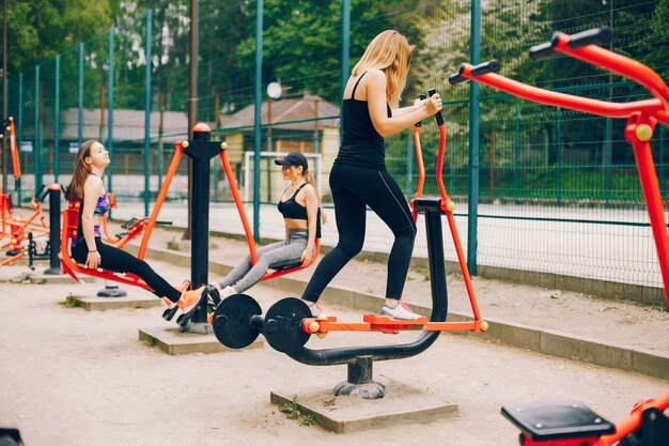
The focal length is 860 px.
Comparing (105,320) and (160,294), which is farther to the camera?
(105,320)

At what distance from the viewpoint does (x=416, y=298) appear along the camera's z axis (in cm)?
848

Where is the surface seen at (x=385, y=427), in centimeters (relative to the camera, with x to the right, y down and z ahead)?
(26, 105, 444)

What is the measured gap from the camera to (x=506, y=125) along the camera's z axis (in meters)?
11.9

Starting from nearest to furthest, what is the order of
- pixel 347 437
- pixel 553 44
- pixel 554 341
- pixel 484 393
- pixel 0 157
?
pixel 553 44 < pixel 347 437 < pixel 484 393 < pixel 554 341 < pixel 0 157

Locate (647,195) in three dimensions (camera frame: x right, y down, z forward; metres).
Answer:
(0.94, -0.08, 2.58)

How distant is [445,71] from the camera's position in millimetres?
11492

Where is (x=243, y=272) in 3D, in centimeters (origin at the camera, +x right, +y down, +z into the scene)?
(-78, 42, 734)

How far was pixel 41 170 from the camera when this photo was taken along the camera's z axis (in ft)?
99.0

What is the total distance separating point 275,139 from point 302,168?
1588 cm

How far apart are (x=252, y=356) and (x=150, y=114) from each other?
557 inches

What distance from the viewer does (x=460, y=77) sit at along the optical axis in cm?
292

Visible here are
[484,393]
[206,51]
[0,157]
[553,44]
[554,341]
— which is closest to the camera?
[553,44]

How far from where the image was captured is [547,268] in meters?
8.89

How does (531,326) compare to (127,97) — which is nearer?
(531,326)

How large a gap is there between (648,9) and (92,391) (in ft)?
19.4

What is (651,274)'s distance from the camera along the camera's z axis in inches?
322

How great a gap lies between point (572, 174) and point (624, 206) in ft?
4.25

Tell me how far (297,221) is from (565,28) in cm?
368

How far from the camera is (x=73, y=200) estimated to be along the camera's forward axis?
22.3 feet

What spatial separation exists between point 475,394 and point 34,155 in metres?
27.8

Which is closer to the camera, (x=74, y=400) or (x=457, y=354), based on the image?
(x=74, y=400)

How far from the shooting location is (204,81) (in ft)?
92.3
